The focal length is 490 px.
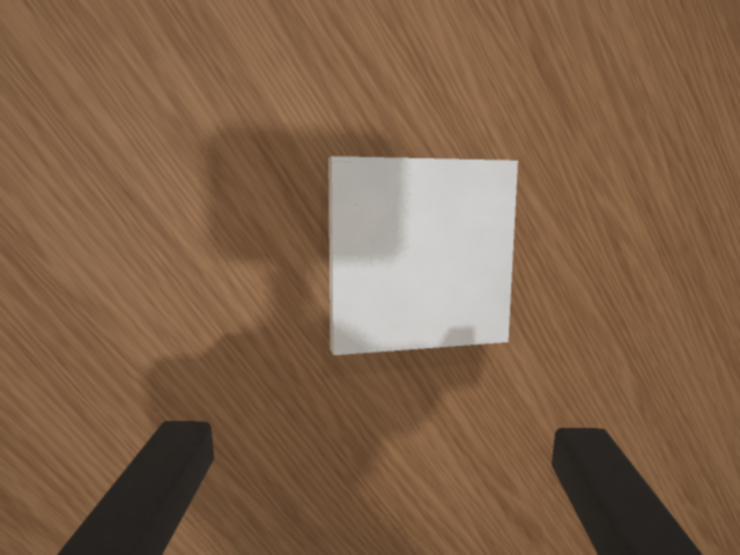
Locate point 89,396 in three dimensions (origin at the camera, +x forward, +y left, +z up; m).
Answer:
(0.194, 0.110, -0.047)

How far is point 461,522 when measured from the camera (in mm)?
247

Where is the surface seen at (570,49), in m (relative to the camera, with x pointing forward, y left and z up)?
(0.220, -0.090, 0.102)

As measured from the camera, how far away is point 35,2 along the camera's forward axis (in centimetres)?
16.9

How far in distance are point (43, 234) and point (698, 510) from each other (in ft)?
1.19

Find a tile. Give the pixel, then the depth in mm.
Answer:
[420,252], 210 mm

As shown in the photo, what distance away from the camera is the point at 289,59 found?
192 mm

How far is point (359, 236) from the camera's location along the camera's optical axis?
20.2 cm

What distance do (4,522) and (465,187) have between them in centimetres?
22.9

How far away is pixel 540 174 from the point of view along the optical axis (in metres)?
0.23

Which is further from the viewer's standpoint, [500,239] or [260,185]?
[500,239]

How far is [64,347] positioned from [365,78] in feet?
0.52

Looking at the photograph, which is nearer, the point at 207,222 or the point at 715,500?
the point at 207,222

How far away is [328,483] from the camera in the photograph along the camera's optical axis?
0.742 ft

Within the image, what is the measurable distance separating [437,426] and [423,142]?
131mm

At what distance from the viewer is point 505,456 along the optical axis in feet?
0.81

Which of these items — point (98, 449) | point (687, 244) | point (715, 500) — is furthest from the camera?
point (715, 500)

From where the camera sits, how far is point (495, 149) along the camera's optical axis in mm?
219
